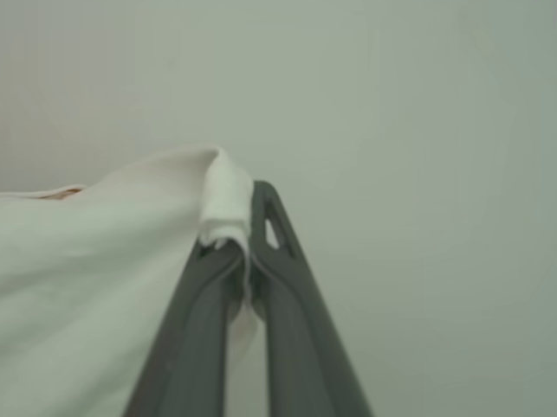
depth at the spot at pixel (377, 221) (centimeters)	26.1
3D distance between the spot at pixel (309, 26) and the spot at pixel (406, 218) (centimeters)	12.5
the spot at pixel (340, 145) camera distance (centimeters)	24.7
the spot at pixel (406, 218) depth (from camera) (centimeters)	25.9
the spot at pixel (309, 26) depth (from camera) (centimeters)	22.6
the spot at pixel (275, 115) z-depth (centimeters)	24.3
